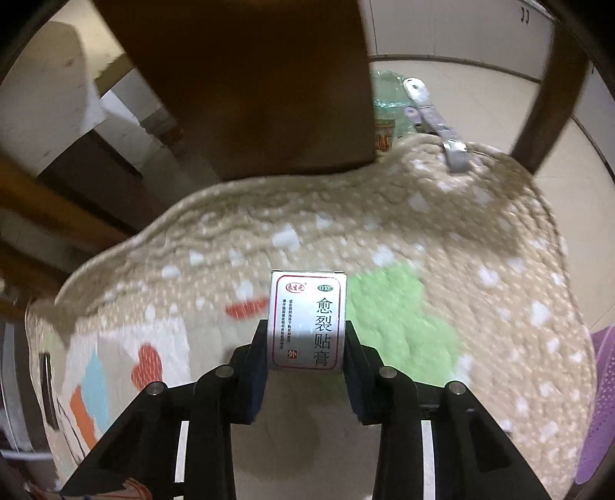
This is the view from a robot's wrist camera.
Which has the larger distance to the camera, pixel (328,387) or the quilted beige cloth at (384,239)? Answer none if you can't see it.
The quilted beige cloth at (384,239).
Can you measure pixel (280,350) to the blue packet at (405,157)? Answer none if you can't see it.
none
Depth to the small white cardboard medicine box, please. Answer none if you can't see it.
~9.8 cm.
